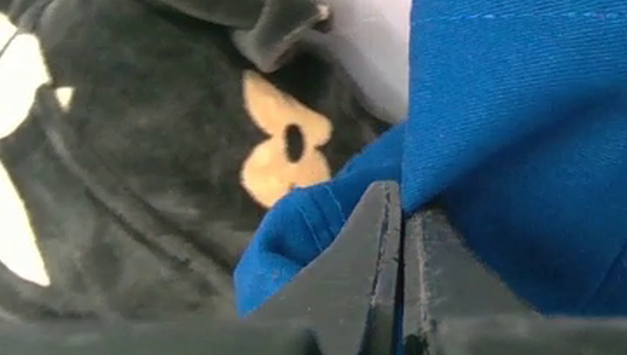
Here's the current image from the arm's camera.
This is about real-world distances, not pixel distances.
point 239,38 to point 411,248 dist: 35.1 centimeters
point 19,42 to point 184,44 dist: 8.7 centimeters
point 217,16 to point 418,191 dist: 32.8 centimeters
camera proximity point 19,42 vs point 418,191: Point 418,191
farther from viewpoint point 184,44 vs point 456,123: Point 184,44
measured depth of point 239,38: 44.3 centimeters
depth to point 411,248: 10.8 centimeters
